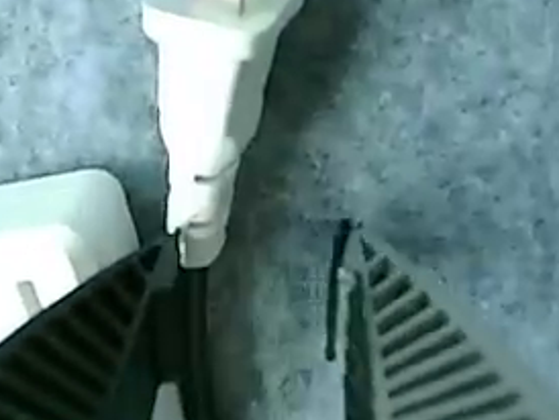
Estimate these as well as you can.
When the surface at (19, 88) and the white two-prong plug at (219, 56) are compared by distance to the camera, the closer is the white two-prong plug at (219, 56).
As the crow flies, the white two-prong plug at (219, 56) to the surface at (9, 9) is 4 cm.
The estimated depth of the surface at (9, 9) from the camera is 12 cm.
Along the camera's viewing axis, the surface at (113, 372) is 10 cm out.
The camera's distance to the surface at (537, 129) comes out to 12 cm.
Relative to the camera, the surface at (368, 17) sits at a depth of 12 cm.
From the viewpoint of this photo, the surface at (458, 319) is 11 cm away.
